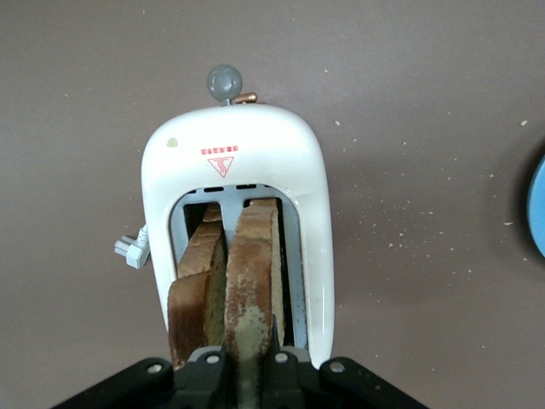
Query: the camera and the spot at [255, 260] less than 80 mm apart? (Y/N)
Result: N.
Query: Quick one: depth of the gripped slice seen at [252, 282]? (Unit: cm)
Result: 13.1 cm from the camera.
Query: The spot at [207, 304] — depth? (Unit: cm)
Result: 17.5 cm from the camera.
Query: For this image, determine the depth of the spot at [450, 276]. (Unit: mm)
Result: Roughly 392 mm.
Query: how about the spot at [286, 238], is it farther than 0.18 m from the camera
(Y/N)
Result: Y.
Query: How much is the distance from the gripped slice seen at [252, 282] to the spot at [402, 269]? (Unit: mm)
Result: 311 mm
